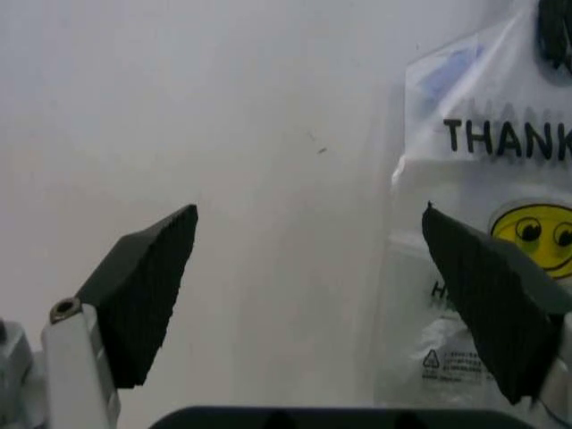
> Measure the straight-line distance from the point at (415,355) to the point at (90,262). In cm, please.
41.6 centimeters.
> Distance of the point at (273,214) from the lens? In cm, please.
37.0 centimeters.
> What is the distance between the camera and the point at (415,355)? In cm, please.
32.9 centimeters.
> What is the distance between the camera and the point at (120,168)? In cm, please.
36.2 centimeters.
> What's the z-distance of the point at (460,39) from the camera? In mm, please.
333 millimeters.
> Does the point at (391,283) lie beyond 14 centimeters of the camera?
Yes.
